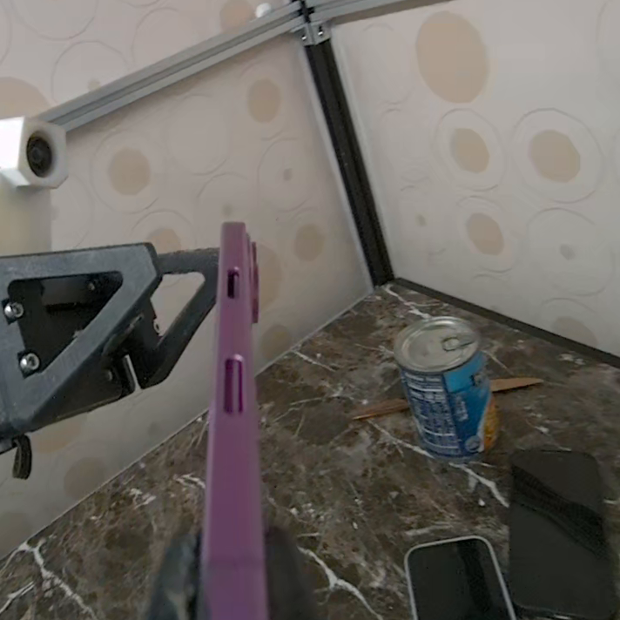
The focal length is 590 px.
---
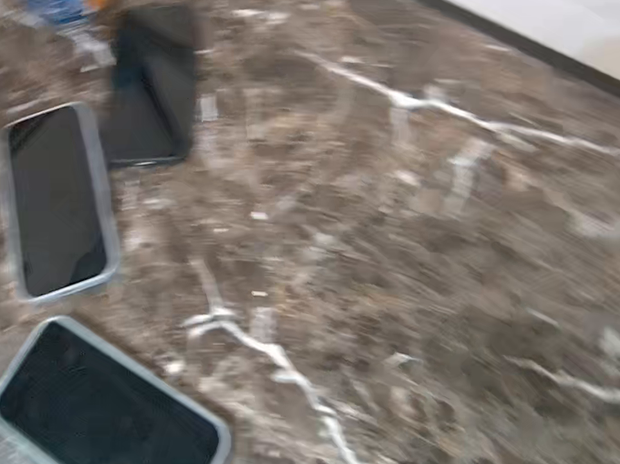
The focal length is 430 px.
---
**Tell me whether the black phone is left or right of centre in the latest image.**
Left.

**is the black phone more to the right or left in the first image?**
Right.

